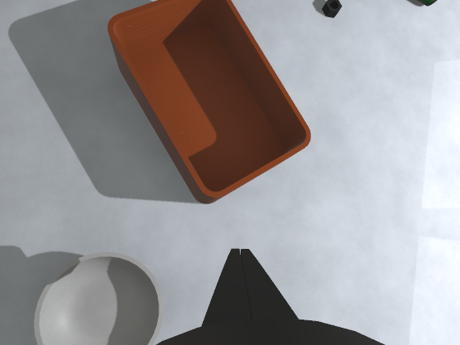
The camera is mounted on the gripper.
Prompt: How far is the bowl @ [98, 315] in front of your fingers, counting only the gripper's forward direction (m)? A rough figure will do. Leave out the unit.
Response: 0.03

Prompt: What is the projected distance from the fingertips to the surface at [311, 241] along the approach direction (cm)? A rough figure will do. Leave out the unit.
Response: 9

